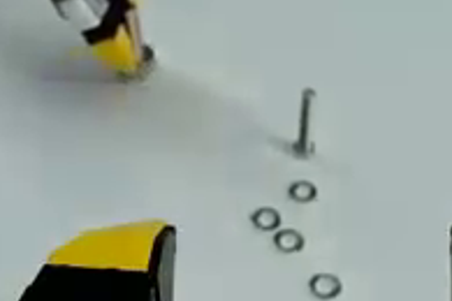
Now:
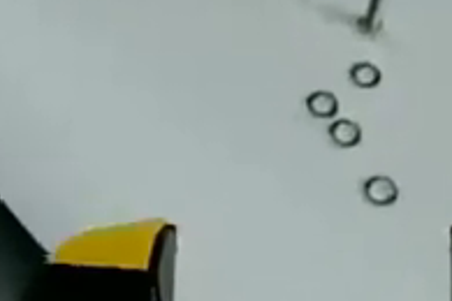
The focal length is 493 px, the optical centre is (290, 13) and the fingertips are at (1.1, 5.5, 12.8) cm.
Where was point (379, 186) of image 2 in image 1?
[323, 282]
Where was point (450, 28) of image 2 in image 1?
[379, 141]
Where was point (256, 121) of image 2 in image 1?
[206, 240]
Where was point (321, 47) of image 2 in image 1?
[261, 170]
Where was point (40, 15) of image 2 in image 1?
[13, 156]
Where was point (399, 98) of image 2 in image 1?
[338, 206]
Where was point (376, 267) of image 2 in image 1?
out of view
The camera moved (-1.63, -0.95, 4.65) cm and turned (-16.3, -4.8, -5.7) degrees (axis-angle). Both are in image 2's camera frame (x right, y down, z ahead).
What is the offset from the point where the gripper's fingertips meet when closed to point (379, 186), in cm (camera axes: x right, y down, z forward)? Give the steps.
Match in image 1: (323, 282)
Lens distortion: too large to triangulate
Estimated depth ≈ 25.1 cm
Right of the camera ≈ 4.8 cm
Down from the camera ≈ 9.3 cm
From the fingertips = (right, down, depth) − fingertips = (4.8, 9.3, 25.1) − (1.1, 5.5, 12.8) = (3.7, 3.8, 12.3) cm
If I closed now, would that point be between the fingertips? no
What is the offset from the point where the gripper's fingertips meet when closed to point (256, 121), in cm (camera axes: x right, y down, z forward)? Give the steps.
Match in image 1: (206, 240)
Lens distortion: too large to triangulate
Estimated depth ≈ 27.4 cm
Right of the camera = (x − centre x) × depth ÷ focal length = (256 − 290) × 27.4 ÷ 493 = -1.9 cm
Down from the camera = (y − centre y) × depth ÷ focal length = (121 − 13) × 27.4 ÷ 493 = 6.0 cm
From the fingertips = (right, down, depth) − fingertips = (-1.9, 6.0, 27.4) − (1.1, 5.5, 12.8) = (-3.0, 0.5, 14.6) cm
If I closed now, would that point be between the fingertips? no
